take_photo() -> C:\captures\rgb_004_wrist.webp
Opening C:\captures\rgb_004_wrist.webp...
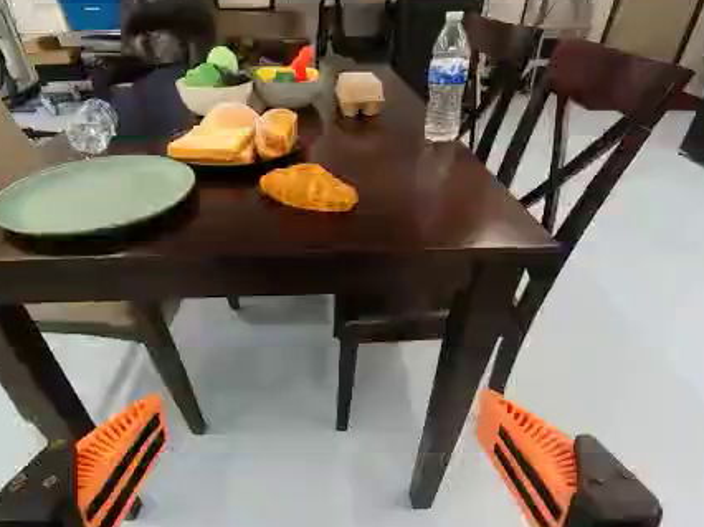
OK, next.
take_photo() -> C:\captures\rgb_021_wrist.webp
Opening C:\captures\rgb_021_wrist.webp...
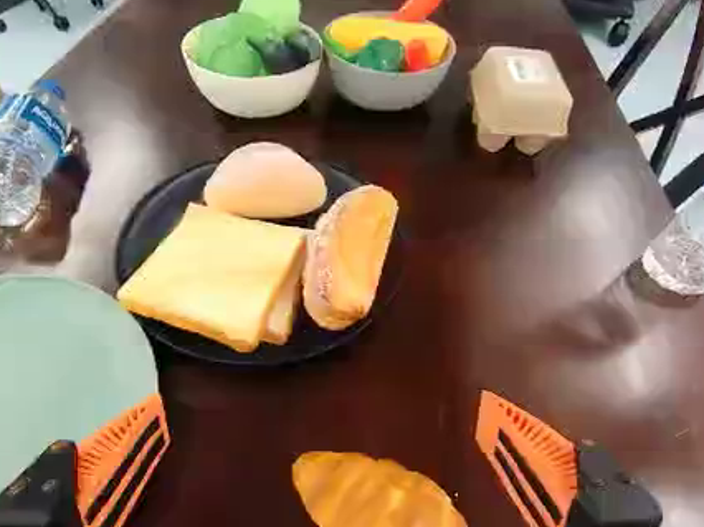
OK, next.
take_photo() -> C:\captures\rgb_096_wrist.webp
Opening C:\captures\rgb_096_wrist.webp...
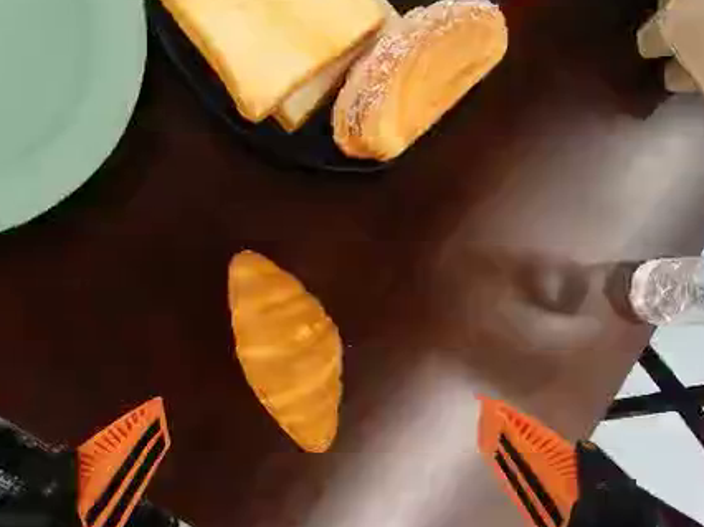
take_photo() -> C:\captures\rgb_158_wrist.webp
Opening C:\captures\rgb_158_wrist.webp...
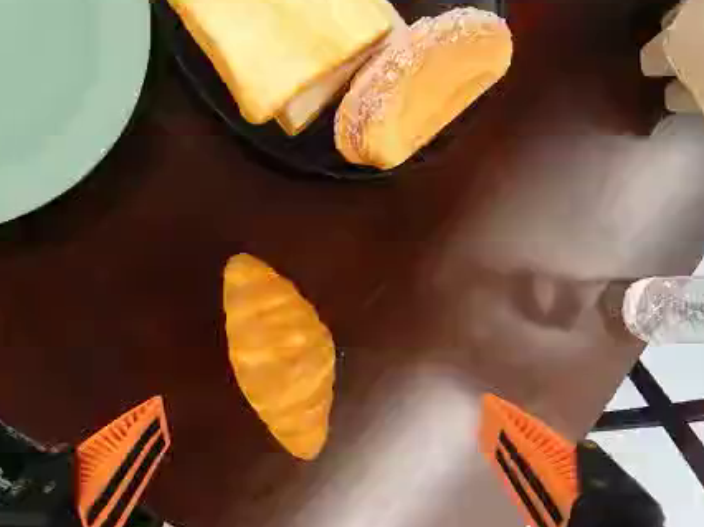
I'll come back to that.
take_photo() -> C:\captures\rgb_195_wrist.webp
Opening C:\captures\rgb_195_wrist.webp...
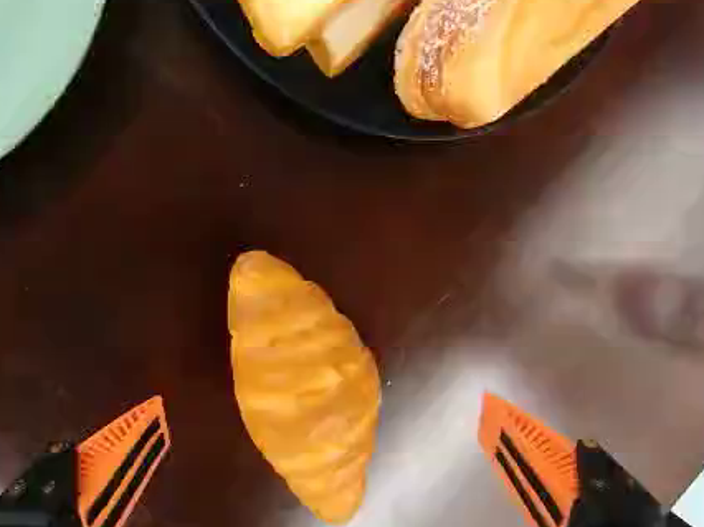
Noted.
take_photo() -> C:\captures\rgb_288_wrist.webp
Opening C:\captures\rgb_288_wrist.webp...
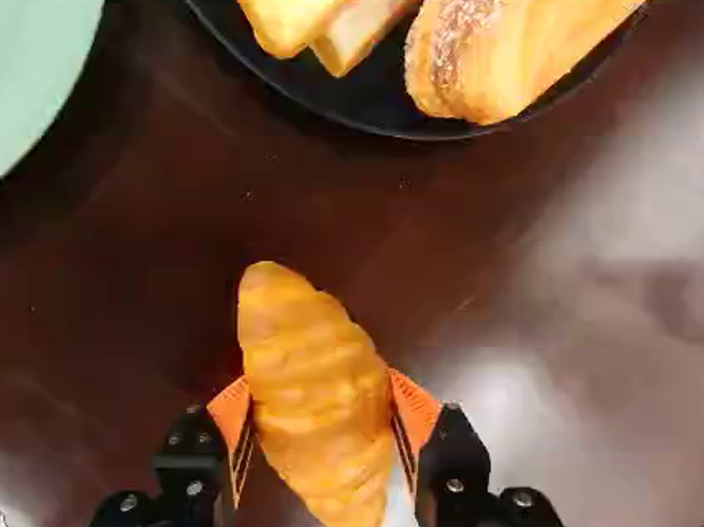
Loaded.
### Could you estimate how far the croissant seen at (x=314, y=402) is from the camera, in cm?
15.3 cm

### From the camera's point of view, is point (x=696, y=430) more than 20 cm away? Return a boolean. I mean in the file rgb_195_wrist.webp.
true

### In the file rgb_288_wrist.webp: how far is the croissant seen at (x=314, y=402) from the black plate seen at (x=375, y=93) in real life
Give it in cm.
13.8 cm

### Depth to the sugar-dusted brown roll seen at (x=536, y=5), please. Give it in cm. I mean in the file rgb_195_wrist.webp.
16.5 cm

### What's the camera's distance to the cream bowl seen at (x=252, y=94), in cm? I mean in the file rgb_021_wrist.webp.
46.1 cm

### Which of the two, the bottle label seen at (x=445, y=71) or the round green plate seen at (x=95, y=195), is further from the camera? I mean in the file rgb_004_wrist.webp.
the bottle label

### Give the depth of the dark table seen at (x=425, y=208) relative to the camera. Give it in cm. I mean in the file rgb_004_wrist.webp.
54.4 cm

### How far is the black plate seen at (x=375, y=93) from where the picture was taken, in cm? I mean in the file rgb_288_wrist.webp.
18.8 cm

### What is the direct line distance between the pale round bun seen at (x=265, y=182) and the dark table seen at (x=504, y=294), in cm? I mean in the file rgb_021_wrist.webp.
23.6 cm

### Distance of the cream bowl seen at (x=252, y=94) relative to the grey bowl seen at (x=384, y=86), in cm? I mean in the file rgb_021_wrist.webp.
15.2 cm

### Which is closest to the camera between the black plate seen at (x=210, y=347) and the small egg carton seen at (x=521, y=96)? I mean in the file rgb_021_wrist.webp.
the black plate

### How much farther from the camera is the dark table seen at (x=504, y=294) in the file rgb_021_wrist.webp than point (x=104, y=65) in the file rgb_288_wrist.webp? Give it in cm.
19.3 cm

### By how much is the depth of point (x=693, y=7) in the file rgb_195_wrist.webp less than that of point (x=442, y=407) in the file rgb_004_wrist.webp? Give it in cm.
40.5 cm

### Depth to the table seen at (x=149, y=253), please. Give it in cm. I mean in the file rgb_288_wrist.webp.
17.6 cm

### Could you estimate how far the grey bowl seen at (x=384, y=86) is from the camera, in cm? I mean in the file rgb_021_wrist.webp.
48.8 cm

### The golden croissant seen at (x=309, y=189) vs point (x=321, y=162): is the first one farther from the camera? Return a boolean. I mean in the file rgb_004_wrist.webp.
false

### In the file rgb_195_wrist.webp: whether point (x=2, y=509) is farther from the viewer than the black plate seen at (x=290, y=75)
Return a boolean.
false

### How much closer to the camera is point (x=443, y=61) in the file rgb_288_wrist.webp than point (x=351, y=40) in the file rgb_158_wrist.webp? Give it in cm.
10.5 cm

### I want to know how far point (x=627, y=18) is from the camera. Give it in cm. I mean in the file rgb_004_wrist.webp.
421.7 cm

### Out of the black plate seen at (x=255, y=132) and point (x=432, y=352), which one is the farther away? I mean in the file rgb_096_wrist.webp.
point (x=432, y=352)

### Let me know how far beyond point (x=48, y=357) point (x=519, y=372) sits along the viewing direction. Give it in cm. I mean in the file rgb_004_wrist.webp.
68.4 cm

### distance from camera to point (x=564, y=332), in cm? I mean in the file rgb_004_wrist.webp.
139.2 cm

